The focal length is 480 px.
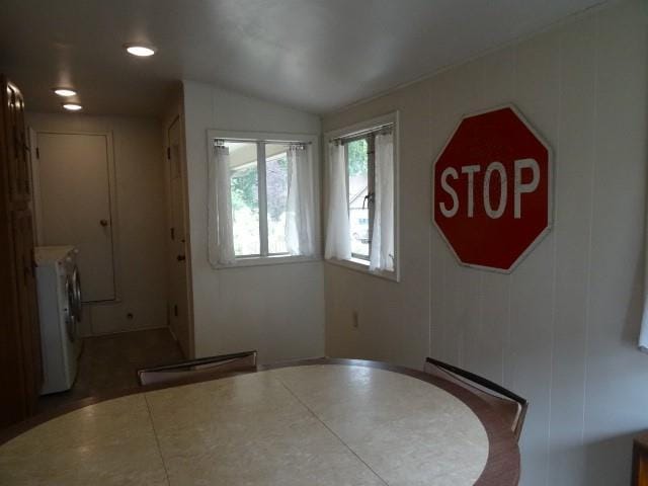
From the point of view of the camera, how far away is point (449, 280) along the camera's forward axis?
8.63 ft

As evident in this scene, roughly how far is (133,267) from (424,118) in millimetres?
3679

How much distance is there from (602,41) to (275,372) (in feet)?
5.59

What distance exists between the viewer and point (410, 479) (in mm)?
1114

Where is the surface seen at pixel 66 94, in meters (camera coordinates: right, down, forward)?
(-2.06, -1.18, 3.86)

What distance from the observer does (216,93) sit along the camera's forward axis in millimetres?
3631

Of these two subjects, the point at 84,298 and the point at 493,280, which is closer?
the point at 493,280

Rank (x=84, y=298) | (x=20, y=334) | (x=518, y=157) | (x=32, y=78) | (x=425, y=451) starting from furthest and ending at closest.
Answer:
(x=84, y=298), (x=32, y=78), (x=20, y=334), (x=518, y=157), (x=425, y=451)

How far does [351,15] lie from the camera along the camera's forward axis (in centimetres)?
207

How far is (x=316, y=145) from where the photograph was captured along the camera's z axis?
4.05 m

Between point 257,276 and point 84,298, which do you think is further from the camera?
point 84,298

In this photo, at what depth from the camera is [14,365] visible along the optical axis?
2623mm

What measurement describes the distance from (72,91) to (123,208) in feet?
4.96

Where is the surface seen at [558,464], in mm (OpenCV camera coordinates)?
(978, 923, 2014)

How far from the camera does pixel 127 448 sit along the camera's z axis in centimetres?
127

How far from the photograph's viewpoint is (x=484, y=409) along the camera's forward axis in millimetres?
1484

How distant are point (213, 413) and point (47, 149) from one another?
427 centimetres

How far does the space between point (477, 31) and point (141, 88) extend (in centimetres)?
267

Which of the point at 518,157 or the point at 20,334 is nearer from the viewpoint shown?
the point at 518,157

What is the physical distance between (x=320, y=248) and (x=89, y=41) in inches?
89.9

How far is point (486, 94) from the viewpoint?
7.54ft

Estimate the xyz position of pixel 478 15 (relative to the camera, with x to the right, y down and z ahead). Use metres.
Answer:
(0.62, -0.91, 1.92)

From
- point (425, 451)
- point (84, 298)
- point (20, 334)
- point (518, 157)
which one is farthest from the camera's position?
point (84, 298)
